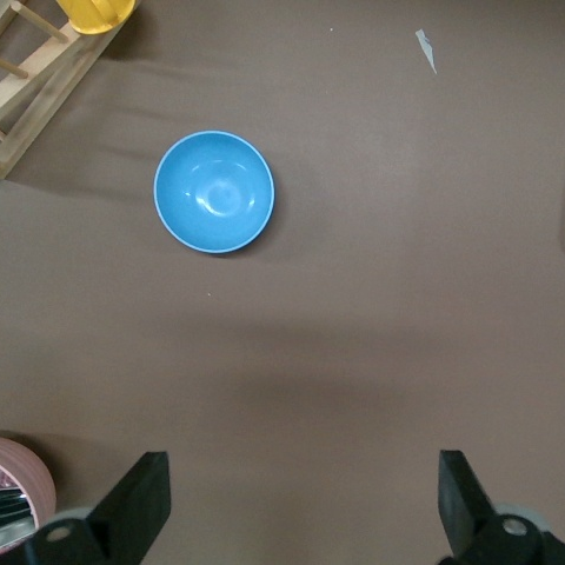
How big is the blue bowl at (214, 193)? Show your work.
True size ≈ 13.6 cm
Edge pixels: (214, 131), (214, 252)
Size in the image = 252 - 131 = 121 px
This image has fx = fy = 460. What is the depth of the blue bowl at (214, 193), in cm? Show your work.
Depth = focal length · true size / size in the image = 460 · 13.6 / 121 = 51.7 cm
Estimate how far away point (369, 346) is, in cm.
58.3
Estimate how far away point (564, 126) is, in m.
0.551
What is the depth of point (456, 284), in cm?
57.5
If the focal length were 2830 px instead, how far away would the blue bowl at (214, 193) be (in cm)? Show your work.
Depth = focal length · true size / size in the image = 2830 · 13.6 / 121 = 318.1 cm
